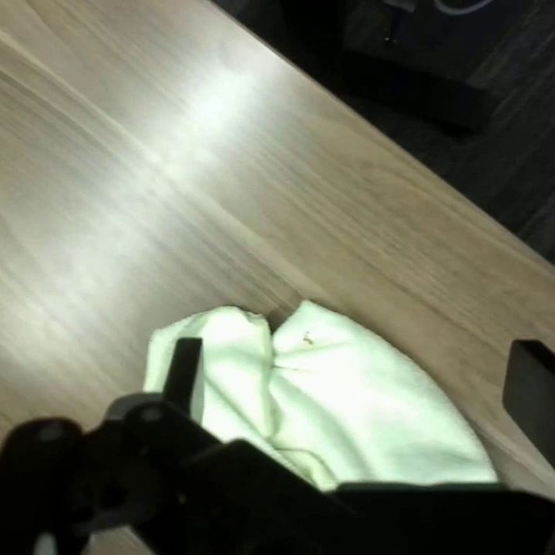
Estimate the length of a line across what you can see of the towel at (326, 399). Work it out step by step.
True size ≈ 23.1 cm
Endpoints: (173, 324), (492, 481)
Apparent size = √((492 − 173)² + (481 − 324)²) = 356 px
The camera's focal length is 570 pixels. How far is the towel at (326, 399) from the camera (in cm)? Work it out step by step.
Depth = focal length × true size / apparent size = 570 × 23.1 / 356 = 37.0 cm
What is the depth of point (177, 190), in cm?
40.4
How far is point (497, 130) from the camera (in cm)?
103.0
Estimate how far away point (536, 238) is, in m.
1.036
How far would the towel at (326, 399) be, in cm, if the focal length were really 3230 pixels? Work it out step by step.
Depth = focal length × true size / apparent size = 3230 × 23.1 / 356 = 209.6 cm
